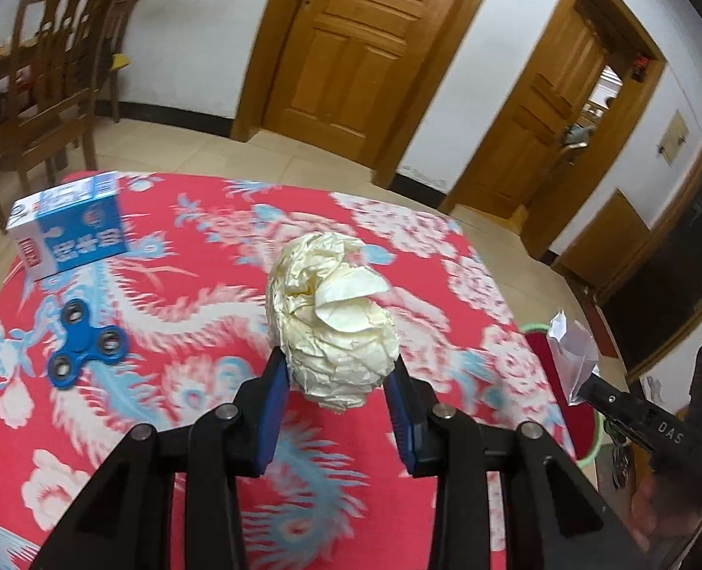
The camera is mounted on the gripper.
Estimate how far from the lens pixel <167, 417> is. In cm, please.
Close to 15 cm.

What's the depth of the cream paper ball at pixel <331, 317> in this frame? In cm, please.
Approximately 11 cm.

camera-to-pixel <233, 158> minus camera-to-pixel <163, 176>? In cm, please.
Pixel <233, 158> is farther by 109 cm.

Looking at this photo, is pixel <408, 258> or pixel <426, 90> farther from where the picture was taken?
Pixel <426, 90> is farther.

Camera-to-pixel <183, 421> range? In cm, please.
15 cm from the camera.

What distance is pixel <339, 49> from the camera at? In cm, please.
Looks like 131 cm.

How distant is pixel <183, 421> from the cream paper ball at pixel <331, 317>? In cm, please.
Straight line: 13 cm.

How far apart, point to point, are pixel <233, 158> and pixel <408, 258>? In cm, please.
Straight line: 139 cm.

